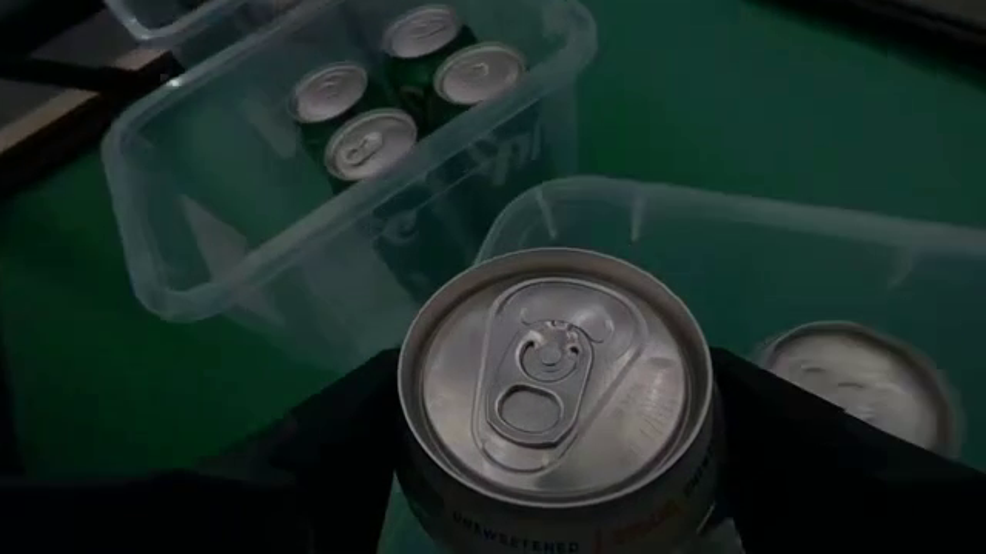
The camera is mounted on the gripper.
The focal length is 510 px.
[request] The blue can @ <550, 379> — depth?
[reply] approx. 3.5 inches
